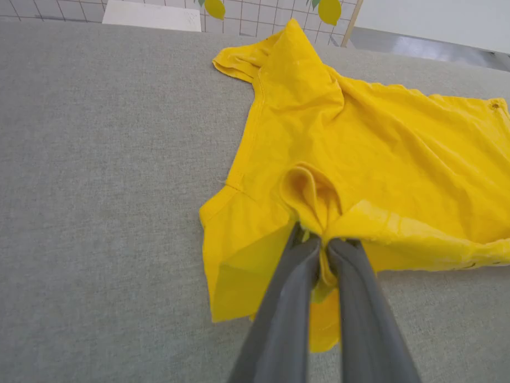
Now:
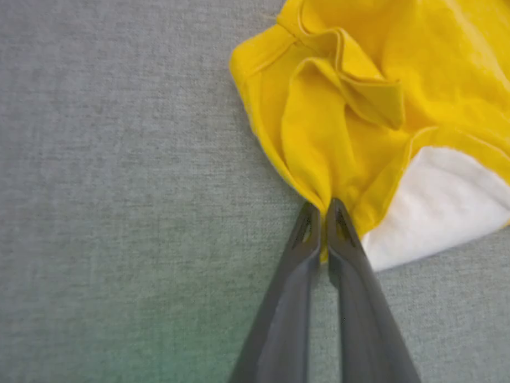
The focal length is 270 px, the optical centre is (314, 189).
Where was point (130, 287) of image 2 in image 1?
[163, 352]
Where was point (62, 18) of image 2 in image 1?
[105, 207]
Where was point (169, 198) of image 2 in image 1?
[178, 298]
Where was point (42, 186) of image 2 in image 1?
[108, 305]
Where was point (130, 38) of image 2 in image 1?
[145, 212]
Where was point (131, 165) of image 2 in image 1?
[155, 284]
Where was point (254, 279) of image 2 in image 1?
[230, 335]
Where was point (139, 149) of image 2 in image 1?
[159, 274]
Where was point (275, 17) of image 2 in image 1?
[224, 182]
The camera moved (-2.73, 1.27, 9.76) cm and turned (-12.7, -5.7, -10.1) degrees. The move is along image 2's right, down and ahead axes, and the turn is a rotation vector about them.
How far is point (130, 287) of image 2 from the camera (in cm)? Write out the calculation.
Match in image 1: (163, 352)
Lens distortion: small
Without the rotation = (163, 352) rotated by (12.7, 5.7, 10.1) degrees = (190, 252)
Parallax in x = 190 - 130 = 60 px
Pixels from centre = 190 - 314 = -124 px
Depth = (focal length * move right - pixels from centre * move ahead) / parallax = (270 * (-2.73) - (-124) * 9.76) / 60 = (-737.1 - (-1210.24)) / 60 = 473.14 / 60 = 7.9 cm
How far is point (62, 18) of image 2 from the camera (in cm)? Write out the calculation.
Match in image 1: (105, 207)
Lens distortion: too large to triangulate
Depth by eye ≈ 9.9 cm
